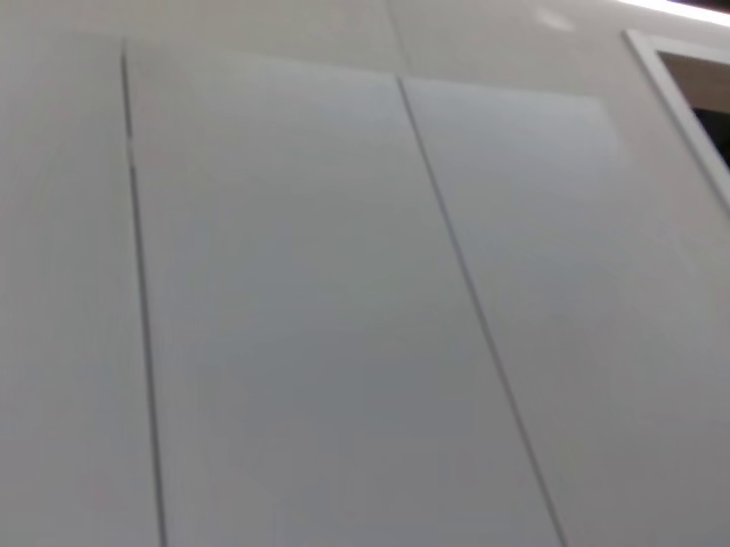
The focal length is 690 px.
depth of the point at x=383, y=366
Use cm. The depth is 73.0 centimetres.
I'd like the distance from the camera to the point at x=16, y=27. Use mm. 771 millimetres.
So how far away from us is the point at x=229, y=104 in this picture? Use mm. 840 millimetres or so.
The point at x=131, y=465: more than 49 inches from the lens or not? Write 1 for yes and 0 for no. 0
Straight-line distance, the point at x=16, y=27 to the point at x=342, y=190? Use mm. Looks like 403 millimetres.
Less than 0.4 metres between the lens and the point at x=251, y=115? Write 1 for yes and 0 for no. 0
